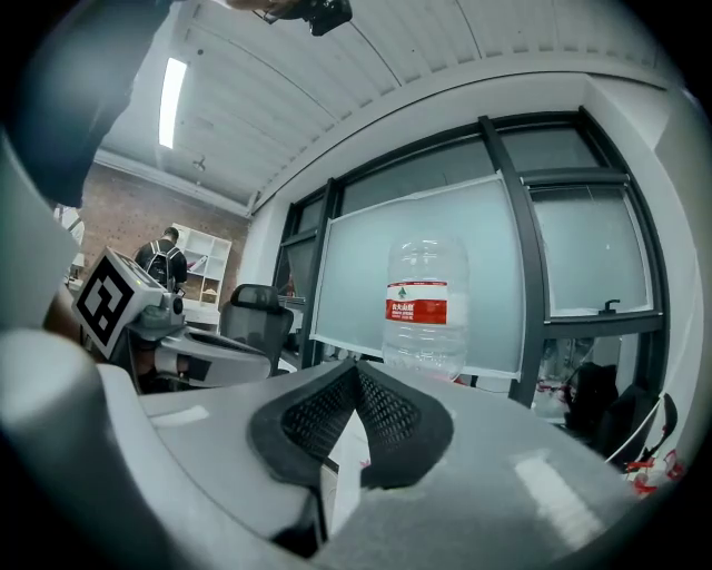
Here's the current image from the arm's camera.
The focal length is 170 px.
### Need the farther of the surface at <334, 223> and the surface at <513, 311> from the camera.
the surface at <334, 223>

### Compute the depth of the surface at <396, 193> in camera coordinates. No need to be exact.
136 cm

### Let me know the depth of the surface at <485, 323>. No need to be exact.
76 cm

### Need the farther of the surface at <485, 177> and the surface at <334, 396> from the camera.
the surface at <485, 177>

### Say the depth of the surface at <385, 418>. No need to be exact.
7 cm

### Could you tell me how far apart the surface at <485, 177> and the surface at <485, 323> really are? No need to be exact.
92 cm

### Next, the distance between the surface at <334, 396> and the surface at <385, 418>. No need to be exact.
3 cm

